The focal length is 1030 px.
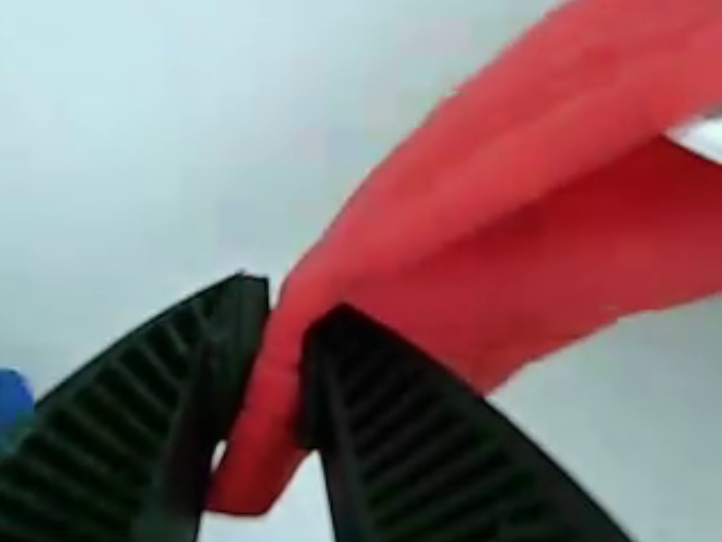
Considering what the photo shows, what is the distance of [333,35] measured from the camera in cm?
34.9

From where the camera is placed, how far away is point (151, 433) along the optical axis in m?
0.105

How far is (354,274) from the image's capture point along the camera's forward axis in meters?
0.128

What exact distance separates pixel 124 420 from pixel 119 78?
0.961 feet

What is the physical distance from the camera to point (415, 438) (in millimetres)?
103

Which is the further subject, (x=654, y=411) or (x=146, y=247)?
(x=146, y=247)

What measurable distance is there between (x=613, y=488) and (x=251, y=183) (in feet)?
0.499

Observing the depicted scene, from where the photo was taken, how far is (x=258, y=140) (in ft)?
1.170

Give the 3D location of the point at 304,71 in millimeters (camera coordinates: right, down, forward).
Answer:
(-20, -69, 352)

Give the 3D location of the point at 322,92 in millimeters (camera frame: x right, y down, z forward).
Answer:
(-13, -61, 350)

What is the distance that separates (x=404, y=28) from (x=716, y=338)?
0.452 feet

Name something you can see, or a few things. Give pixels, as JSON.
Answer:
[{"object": "red shirt", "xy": [691, 142]}]

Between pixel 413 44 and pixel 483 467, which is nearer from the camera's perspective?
pixel 483 467

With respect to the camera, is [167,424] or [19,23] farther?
[19,23]

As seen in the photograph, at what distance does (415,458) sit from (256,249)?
0.258 metres

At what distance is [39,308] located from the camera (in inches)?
15.09

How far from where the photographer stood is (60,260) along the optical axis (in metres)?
0.381

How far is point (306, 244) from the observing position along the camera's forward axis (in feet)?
1.139
